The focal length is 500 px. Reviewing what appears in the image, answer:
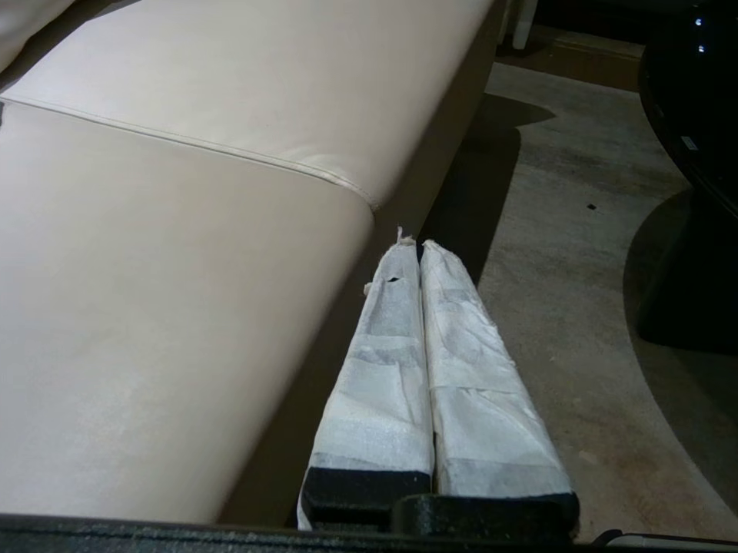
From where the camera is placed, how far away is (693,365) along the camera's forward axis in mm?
855

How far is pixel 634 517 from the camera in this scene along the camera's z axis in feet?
2.263

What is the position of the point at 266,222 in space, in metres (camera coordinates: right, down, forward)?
(-0.090, -0.048, 0.438)

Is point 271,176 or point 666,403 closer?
point 271,176

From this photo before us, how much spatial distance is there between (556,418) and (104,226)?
0.693 metres

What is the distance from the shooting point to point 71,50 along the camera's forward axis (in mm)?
644

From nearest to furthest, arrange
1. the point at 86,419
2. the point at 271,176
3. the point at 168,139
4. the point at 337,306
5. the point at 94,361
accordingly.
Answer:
the point at 86,419
the point at 94,361
the point at 337,306
the point at 271,176
the point at 168,139

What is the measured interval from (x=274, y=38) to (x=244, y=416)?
54.9 centimetres

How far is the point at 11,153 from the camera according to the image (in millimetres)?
490

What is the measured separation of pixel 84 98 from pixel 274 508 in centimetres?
50.5

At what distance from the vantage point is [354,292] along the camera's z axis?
1.433 ft

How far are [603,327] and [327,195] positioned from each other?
2.173ft

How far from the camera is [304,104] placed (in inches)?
22.55

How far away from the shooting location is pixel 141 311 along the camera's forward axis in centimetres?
36.1

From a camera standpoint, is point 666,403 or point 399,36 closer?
point 399,36

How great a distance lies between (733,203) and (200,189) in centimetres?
50.6

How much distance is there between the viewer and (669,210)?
1.126m

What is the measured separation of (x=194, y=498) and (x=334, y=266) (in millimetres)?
203

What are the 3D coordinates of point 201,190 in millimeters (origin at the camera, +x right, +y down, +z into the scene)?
(-155, -80, 463)

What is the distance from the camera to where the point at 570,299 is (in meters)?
0.949

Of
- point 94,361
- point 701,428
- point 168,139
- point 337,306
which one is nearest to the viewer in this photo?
point 94,361

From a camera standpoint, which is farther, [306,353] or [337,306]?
[337,306]

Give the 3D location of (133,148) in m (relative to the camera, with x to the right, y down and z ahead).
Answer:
(-0.240, -0.130, 0.506)
